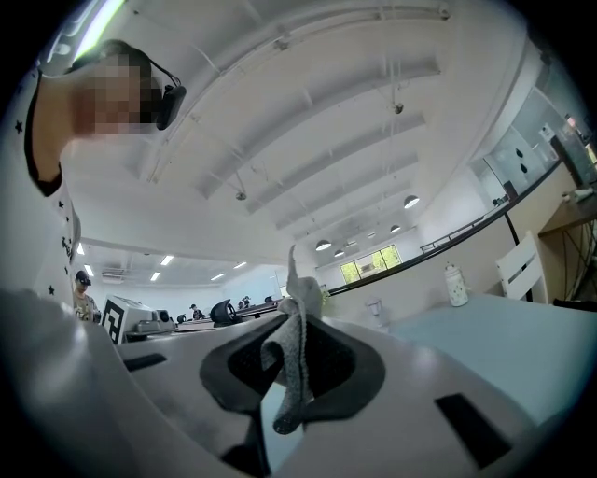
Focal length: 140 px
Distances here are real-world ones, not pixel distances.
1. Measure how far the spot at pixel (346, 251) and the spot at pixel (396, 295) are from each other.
581.8 centimetres
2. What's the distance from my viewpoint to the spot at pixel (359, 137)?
268.4 centimetres
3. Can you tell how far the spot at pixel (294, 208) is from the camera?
447.5 centimetres
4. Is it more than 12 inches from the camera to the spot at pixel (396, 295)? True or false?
true
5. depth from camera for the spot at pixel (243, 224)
372.1 centimetres
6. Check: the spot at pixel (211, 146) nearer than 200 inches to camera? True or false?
true
